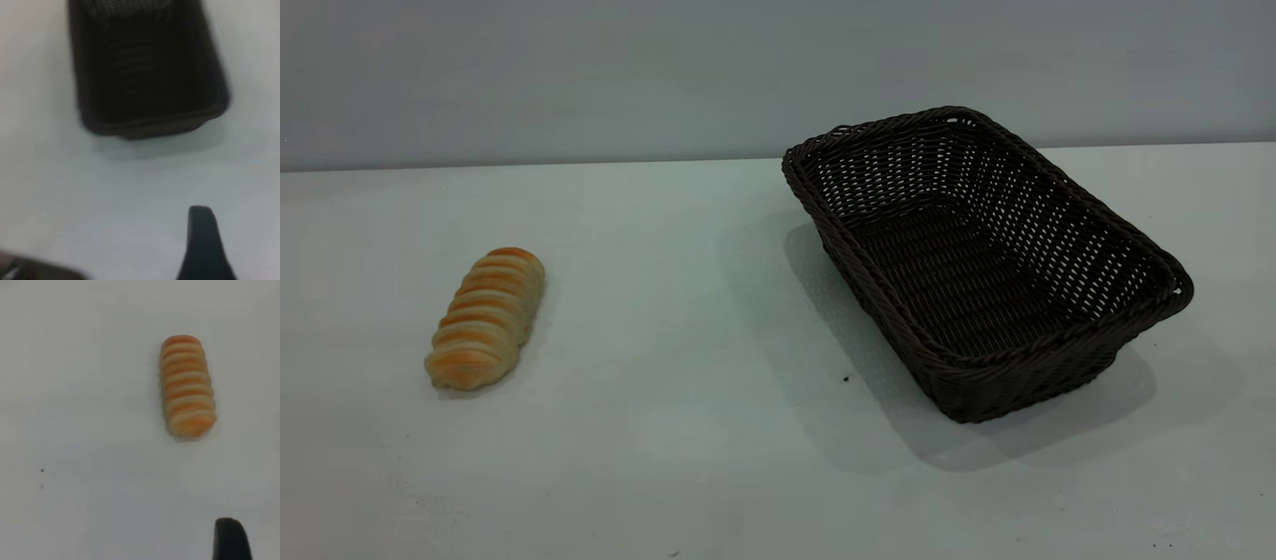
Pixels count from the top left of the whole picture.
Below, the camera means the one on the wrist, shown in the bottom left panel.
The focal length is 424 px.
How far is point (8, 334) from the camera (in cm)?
59.3
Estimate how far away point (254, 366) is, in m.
0.59
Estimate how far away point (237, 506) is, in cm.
50.2
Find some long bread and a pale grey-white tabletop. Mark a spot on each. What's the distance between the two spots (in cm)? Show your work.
Long bread: pixel (188, 385), depth ≈ 52.3 cm
Pale grey-white tabletop: pixel (59, 488), depth ≈ 49.9 cm
Difference across the image ≈ 19.6 cm
Depth difference = 52.3 - 49.9 = 2.4 cm
Total distance = sqrt(difference across the image^2 + depth difference^2) = sqrt(19.6^2 + 2.4^2) = 19.7 cm
